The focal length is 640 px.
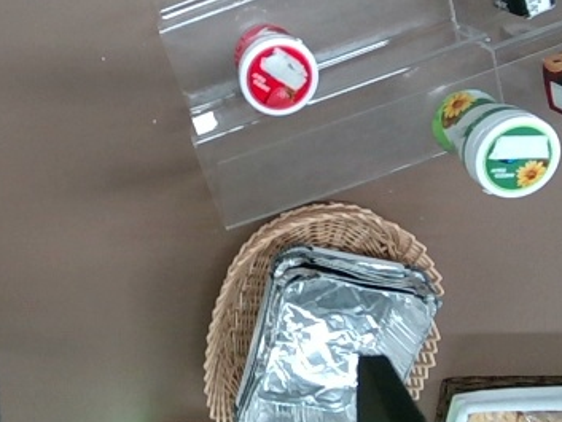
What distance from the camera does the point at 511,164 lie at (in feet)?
1.294

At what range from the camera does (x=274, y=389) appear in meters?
0.605

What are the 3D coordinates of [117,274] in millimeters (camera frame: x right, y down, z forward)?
(-166, 65, 637)

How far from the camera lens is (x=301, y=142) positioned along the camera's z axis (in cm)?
51.3

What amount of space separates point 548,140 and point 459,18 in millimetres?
231

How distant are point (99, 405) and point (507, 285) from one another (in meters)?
0.451

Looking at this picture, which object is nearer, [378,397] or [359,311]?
[378,397]

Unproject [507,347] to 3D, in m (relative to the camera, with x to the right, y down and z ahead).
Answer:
(0.242, 0.146, 0.732)

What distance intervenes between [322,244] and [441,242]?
127 millimetres

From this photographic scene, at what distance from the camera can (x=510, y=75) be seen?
0.506 metres

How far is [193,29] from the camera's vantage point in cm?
54.1

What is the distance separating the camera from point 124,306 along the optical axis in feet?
2.142

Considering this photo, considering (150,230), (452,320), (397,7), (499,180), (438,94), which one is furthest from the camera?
(452,320)

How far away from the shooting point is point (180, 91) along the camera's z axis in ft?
1.871

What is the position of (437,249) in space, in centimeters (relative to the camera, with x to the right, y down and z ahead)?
(15.8, 3.8, 67.2)

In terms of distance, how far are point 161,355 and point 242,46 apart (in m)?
0.369

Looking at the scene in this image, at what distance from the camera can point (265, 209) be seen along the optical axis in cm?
52.4

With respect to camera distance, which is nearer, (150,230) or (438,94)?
(438,94)

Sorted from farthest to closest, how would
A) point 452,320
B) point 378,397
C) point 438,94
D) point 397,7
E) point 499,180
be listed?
point 452,320, point 397,7, point 438,94, point 499,180, point 378,397

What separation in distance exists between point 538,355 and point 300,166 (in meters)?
0.398

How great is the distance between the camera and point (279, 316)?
22.83 inches

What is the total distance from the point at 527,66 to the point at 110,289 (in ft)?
1.429

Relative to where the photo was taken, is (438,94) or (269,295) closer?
(438,94)
